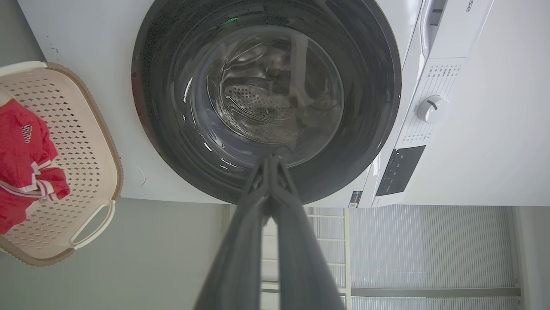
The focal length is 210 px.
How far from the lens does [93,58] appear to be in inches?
15.97

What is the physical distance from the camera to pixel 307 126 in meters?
0.48

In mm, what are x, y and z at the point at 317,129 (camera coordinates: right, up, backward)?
(100, 44, -471)

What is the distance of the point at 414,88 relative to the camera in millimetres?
412

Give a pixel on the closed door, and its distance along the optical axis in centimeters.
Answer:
[266,99], 48.7 centimeters

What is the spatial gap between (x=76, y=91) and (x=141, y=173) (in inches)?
10.13

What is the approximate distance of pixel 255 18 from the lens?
1.174ft

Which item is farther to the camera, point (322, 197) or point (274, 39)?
point (322, 197)

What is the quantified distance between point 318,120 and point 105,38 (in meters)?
0.44

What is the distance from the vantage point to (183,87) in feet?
1.37

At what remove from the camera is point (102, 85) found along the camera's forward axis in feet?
1.43

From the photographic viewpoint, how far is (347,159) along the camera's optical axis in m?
0.46

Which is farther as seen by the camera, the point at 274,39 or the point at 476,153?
the point at 476,153

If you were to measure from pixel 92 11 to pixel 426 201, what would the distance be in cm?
92.9

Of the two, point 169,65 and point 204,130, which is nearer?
point 169,65

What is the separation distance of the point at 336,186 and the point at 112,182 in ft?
1.67

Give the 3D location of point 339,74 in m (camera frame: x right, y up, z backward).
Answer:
(0.125, 0.139, -0.392)

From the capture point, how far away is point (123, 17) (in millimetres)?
363
